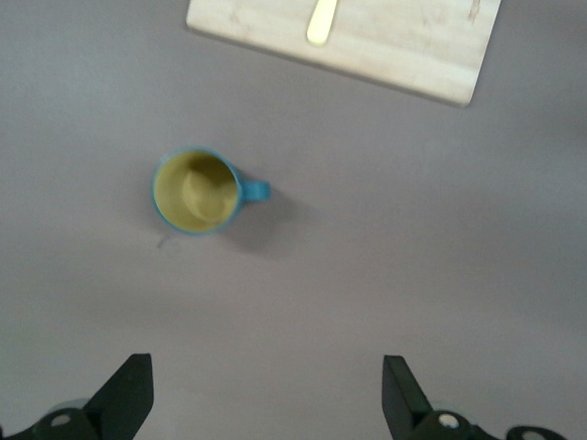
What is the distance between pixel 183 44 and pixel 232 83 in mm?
69

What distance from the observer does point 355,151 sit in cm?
45.8

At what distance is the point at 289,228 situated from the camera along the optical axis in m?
0.46

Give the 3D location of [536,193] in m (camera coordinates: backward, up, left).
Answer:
(-0.462, 0.031, -0.288)

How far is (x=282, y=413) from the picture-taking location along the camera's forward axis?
477mm

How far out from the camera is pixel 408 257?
1.528 feet

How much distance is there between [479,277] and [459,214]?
3.16 inches

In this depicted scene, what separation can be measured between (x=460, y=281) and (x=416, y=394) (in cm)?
38.6

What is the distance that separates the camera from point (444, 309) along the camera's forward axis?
470mm

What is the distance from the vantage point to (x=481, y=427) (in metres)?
0.48

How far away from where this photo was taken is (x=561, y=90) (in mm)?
454

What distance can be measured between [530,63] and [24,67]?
580mm

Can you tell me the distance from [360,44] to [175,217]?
0.28 metres

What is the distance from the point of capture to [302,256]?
46.5 cm

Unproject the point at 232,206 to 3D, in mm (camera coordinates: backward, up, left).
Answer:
(-453, 15, 71)

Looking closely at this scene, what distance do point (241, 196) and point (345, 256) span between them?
6.34 inches

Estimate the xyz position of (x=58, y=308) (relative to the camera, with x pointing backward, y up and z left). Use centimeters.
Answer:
(-46.6, -10.8, 28.5)

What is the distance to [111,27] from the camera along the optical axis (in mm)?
445
